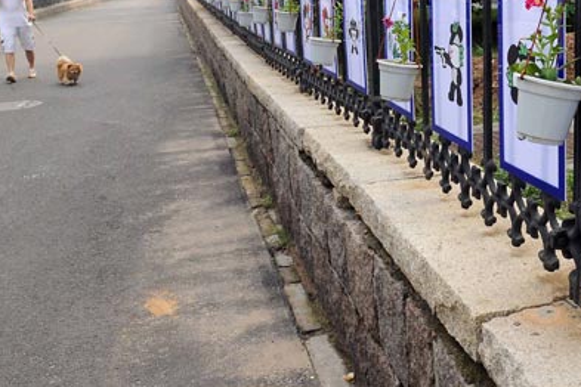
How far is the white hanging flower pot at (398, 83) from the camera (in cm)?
350.4
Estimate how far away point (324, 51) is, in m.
4.973
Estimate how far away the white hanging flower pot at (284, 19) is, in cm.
619.1
